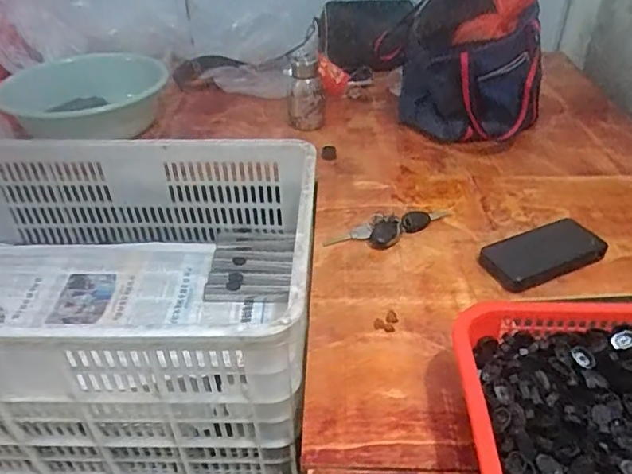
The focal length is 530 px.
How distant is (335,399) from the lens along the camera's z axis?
0.535 metres

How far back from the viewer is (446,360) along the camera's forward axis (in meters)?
0.567

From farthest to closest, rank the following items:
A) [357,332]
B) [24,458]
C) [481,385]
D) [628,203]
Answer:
1. [628,203]
2. [24,458]
3. [357,332]
4. [481,385]

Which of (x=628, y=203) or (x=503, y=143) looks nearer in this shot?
(x=628, y=203)

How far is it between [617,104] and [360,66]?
52.0cm

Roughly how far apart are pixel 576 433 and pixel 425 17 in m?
0.719

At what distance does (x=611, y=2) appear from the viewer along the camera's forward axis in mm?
1047

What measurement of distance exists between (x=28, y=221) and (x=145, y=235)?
0.627ft

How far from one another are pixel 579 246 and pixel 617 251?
0.073 m

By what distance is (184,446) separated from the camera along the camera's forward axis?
0.638m

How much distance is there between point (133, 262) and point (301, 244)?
0.368 metres

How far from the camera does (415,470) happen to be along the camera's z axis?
48.0 cm

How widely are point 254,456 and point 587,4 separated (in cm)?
120.4

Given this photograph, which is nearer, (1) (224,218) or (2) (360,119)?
(1) (224,218)

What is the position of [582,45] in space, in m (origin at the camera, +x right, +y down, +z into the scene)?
(0.619, -0.445, 1.226)

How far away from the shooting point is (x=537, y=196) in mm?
792

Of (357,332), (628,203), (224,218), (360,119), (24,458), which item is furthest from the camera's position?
(360,119)

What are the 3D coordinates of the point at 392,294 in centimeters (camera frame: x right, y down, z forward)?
(9.4, 7.1, 65.0)

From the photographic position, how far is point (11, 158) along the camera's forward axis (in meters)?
0.800

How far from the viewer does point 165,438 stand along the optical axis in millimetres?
634

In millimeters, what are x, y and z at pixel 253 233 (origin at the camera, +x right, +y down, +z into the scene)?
(-107, -6, 906)

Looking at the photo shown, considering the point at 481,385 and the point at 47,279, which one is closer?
the point at 481,385

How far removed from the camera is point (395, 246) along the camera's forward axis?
715 millimetres
